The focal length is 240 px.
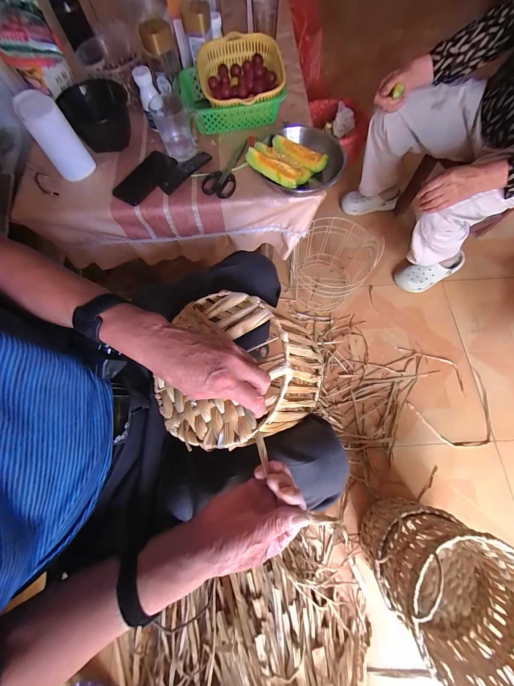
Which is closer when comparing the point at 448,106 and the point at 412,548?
the point at 412,548

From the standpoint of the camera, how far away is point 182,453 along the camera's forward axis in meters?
0.372

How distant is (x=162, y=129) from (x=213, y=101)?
0.134 m

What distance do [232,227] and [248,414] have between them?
50.0 centimetres

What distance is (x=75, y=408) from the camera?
279mm

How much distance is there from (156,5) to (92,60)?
0.732ft

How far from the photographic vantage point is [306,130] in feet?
1.898

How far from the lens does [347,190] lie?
1070 mm

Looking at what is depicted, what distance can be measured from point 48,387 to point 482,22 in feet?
3.796

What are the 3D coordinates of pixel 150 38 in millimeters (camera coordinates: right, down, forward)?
(-232, -667, 532)

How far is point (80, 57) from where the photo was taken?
663 millimetres

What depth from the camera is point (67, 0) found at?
1.986 ft

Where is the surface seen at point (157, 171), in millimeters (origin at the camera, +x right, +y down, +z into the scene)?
(-242, -417, 590)

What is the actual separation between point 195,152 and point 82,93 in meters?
0.298

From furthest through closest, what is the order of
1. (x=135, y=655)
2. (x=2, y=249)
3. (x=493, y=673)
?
(x=135, y=655)
(x=493, y=673)
(x=2, y=249)

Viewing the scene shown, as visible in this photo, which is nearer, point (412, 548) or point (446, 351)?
point (412, 548)

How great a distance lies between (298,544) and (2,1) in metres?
1.486

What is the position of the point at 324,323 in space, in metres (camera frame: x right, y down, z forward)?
(0.257, -0.077, 0.922)

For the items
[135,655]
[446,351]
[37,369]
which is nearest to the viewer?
[37,369]

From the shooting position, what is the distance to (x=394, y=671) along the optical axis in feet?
2.053

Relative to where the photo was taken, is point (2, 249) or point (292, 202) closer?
point (2, 249)

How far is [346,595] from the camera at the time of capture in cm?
68.3

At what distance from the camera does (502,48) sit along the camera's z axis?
0.598m
